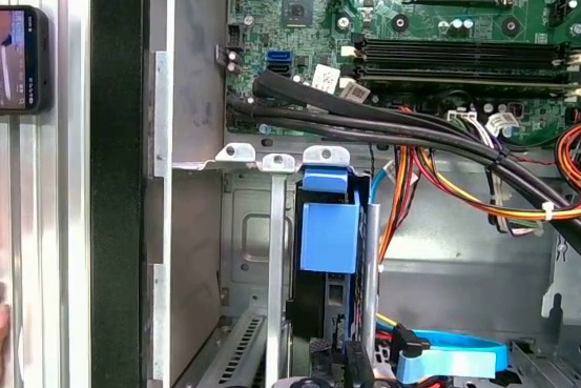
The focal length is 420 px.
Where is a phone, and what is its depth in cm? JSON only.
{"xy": [12, 59], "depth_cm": 30.6}
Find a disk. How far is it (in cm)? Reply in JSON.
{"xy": [327, 233], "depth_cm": 15.7}
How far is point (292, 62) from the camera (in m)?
0.29
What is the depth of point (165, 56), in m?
0.15
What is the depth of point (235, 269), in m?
0.32
